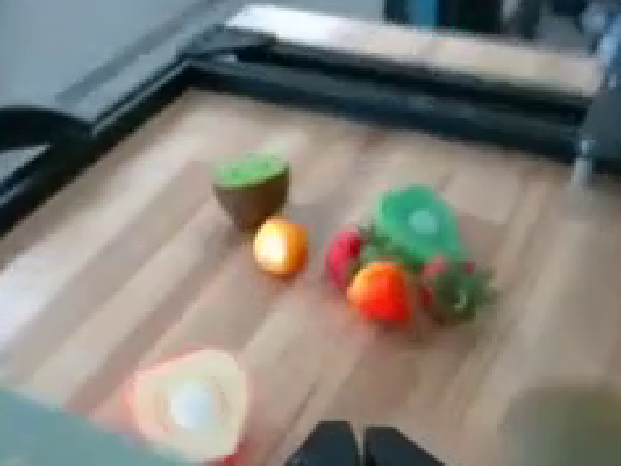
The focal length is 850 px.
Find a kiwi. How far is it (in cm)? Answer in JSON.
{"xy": [251, 177], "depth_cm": 51.2}
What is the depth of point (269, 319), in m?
0.461
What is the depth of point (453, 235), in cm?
48.0
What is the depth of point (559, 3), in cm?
253.2
